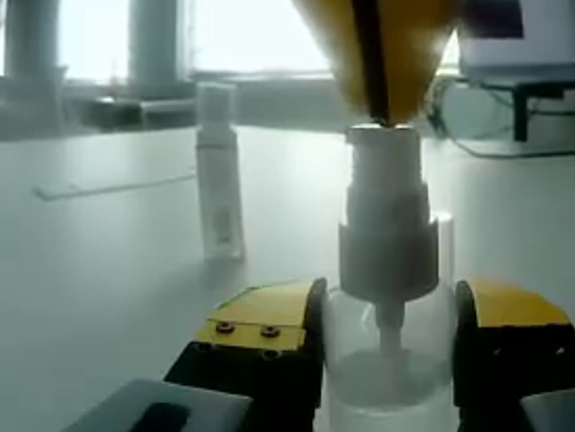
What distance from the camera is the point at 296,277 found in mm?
283

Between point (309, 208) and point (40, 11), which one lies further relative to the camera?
point (40, 11)

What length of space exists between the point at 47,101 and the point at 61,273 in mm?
971

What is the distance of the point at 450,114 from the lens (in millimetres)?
956

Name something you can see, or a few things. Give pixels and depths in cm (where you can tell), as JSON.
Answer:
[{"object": "screen", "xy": [523, 17], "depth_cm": 86.0}, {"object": "tall clear cover", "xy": [217, 105]}]

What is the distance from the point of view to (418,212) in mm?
88

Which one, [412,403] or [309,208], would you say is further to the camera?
[309,208]

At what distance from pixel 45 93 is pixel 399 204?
3.978ft

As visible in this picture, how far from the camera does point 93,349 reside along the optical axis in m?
0.197

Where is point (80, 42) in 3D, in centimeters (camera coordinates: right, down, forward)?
(-174.5, -126.6, 318.2)

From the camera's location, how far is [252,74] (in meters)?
1.854

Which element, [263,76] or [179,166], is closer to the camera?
[179,166]

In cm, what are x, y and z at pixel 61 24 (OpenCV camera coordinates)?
(-214.4, -155.8, 344.9)

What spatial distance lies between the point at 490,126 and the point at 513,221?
75.2cm

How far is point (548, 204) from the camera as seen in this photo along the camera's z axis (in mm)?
380

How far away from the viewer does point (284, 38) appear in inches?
69.14

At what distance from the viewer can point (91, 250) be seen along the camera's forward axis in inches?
12.78

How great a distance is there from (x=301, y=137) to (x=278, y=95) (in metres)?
0.798
